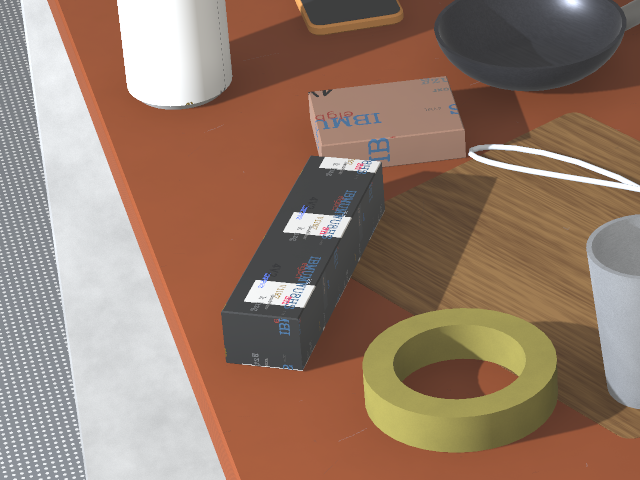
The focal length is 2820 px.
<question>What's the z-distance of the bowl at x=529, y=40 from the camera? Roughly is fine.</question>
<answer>roughly 2.0 m</answer>
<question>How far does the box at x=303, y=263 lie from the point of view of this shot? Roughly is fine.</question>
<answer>roughly 1.7 m</answer>
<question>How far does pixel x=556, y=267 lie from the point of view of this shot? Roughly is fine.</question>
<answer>roughly 1.7 m</answer>
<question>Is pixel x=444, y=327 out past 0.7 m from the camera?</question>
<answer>yes</answer>
